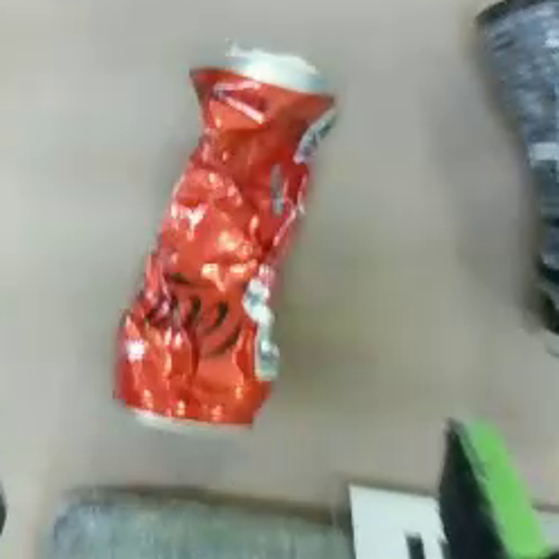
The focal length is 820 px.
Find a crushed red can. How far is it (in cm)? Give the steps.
Position in the image: (194, 332)
Edge pixels: (181, 424), (265, 53)
Size in pixels = sqrt((265 - 181)^2 + (424 - 53)^2) = 380 px
Actual size ≈ 12.3 cm
Depth = focal length * actual size / size in pixels = 820 * 12.3 / 380 = 26.5 cm
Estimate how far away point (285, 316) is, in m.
0.306
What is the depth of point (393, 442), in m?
0.309
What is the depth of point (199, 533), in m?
0.285
